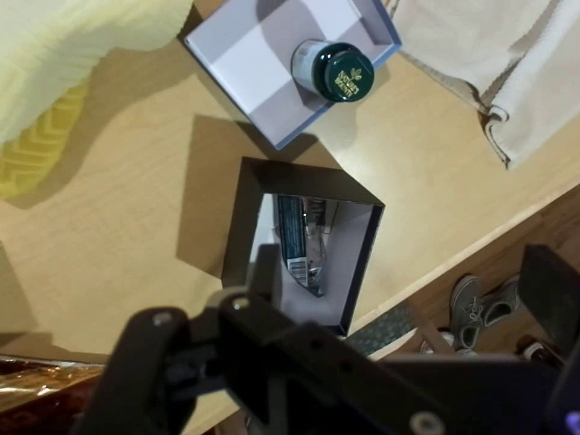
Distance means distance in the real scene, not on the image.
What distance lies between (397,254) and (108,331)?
1.179 feet

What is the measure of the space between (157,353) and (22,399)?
0.468 metres

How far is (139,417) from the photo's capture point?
8.1cm

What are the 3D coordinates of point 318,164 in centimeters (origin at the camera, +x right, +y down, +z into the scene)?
(3.2, -5.9, 49.4)

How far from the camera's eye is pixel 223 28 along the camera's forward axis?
1.372 ft

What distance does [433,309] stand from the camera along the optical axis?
1720 millimetres

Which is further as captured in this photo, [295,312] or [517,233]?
[517,233]

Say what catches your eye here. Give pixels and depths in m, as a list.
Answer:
- wrapped packet [296,238]: 0.505 m

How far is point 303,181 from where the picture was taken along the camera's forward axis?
429 millimetres

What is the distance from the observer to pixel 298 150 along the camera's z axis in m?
0.484

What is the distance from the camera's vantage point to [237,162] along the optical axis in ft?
1.555

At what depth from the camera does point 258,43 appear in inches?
16.94

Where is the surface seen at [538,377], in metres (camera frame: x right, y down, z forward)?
(0.051, 0.033, 0.088)

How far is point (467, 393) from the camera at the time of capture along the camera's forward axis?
0.276ft

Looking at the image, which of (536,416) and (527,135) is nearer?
(536,416)

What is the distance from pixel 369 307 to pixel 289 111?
0.958 feet

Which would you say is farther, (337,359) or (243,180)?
(243,180)

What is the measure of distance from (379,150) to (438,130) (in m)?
0.078
